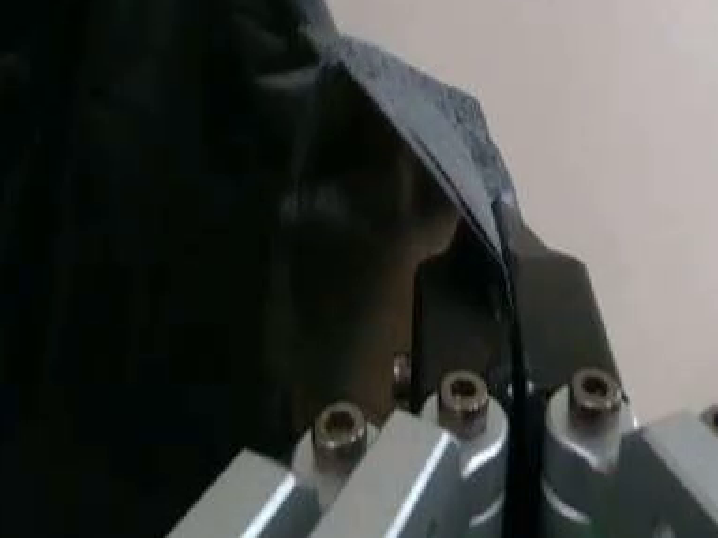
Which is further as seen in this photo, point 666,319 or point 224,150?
point 666,319

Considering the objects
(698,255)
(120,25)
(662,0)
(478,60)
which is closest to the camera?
(120,25)

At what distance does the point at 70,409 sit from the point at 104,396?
0.48 inches

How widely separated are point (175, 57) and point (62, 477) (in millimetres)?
130

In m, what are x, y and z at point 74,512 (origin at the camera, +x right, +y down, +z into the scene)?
(-0.112, 0.072, 0.260)

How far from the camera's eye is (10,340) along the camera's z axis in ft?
0.75

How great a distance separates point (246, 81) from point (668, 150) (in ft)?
2.05

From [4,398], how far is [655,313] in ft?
2.80

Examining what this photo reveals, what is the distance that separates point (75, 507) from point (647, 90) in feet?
1.93

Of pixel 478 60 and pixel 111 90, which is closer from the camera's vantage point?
pixel 111 90

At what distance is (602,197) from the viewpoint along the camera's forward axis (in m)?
0.62

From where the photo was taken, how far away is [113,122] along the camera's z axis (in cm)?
22.4

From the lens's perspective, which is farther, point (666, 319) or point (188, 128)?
point (666, 319)

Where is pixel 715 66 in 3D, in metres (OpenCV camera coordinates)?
(0.450, -0.191, 0.710)

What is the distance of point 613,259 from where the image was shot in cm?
69.5

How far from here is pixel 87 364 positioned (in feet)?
0.81

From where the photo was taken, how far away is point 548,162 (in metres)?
0.52

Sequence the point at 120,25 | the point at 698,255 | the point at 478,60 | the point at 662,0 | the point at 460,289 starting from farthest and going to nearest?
1. the point at 698,255
2. the point at 662,0
3. the point at 478,60
4. the point at 120,25
5. the point at 460,289

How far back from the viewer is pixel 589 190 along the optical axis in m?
0.59

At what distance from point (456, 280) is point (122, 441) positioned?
0.19 metres

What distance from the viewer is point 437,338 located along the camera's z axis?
10.8 cm

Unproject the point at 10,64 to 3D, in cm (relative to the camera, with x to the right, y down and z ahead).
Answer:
(-10.6, -4.7, 19.8)

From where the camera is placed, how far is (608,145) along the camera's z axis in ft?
1.94
